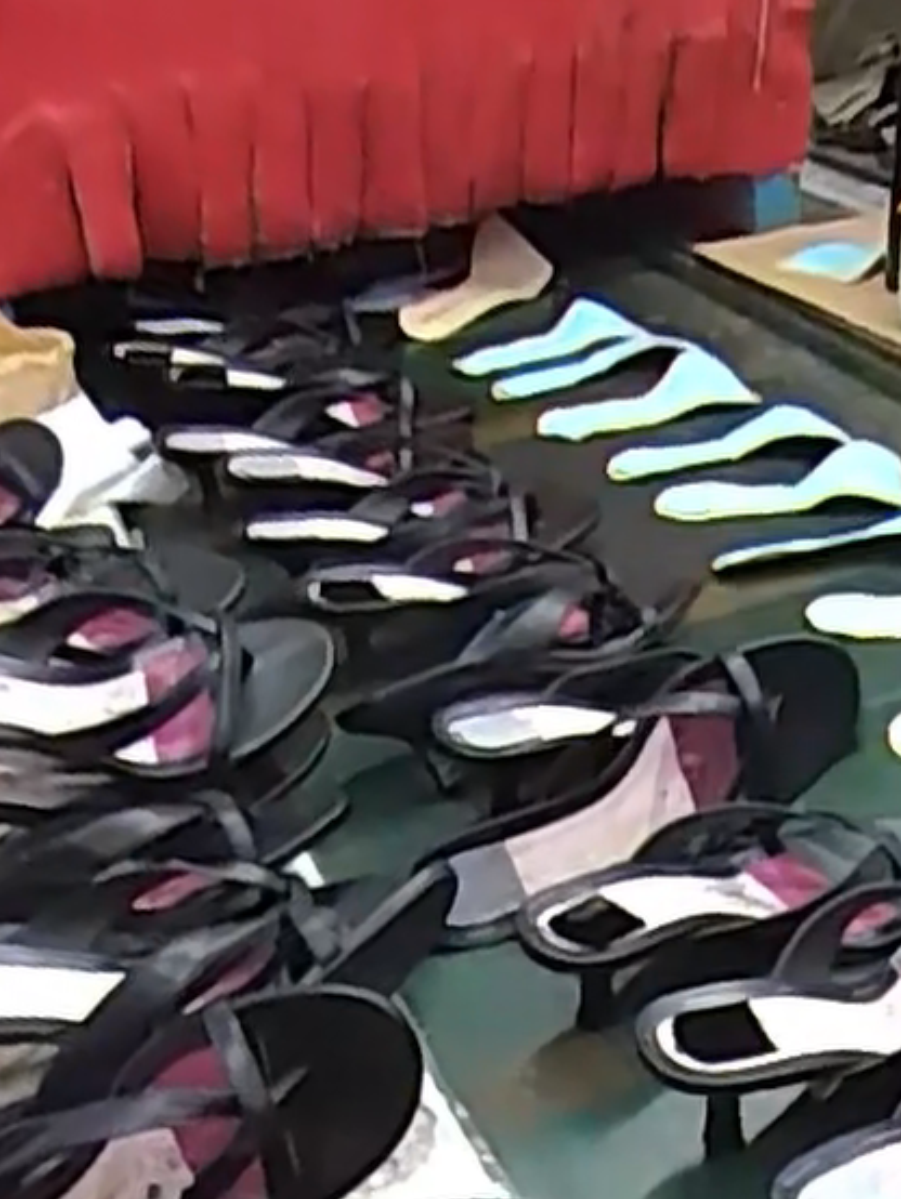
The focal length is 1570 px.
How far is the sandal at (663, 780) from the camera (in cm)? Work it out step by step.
Opposite edges: (430, 860), (852, 663)
Physical size ≈ 22.0 cm
Size in the image = √((852 - 430)² + (860 - 663)²) = 466 px
Distance from the camera = focal length · physical size / size in the image = 1570 · 22.0 / 466 = 74.1 cm
